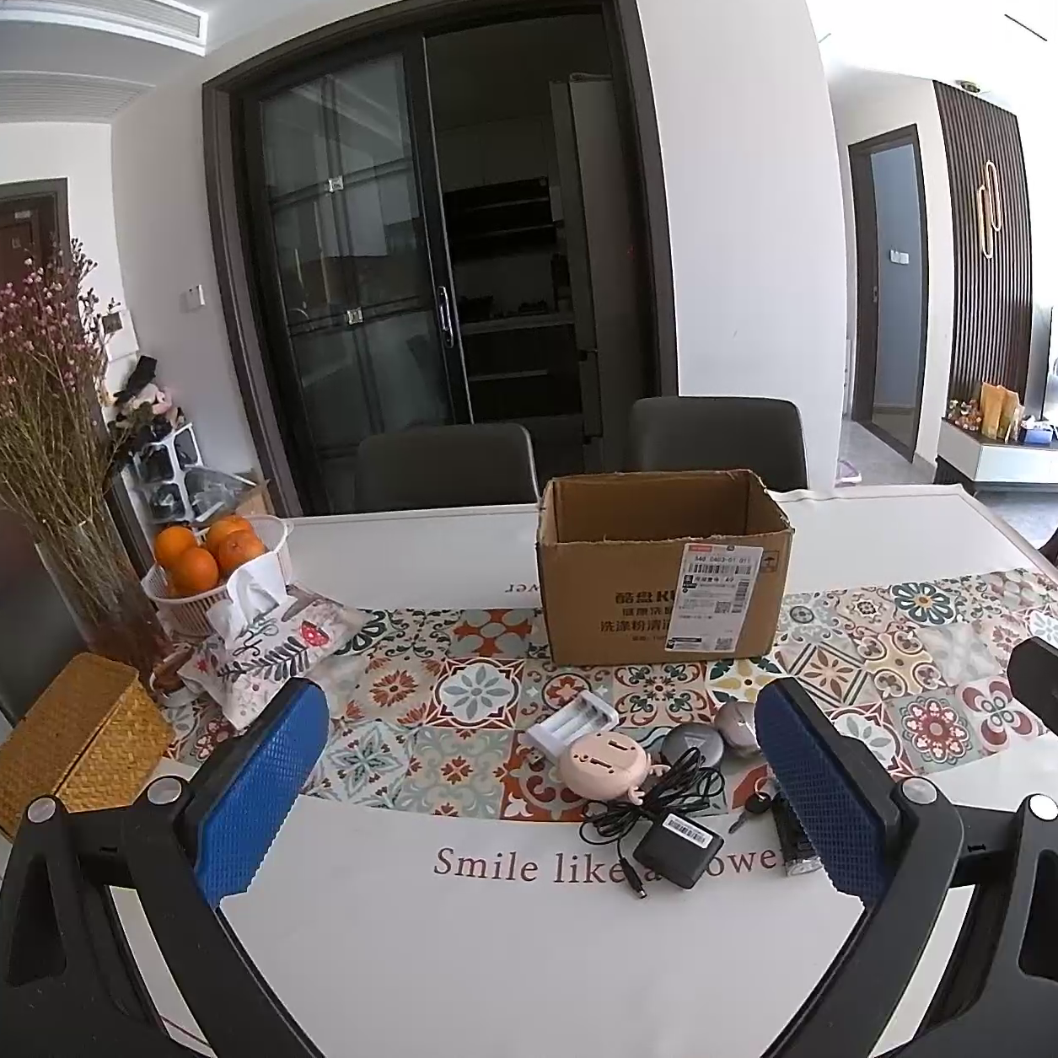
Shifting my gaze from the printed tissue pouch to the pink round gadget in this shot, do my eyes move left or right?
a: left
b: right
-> b
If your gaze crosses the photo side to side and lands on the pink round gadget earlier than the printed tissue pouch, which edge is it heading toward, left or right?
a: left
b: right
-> a
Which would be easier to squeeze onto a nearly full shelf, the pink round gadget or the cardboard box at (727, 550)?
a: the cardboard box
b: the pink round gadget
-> b
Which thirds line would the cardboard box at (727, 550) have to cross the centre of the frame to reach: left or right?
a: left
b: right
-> a
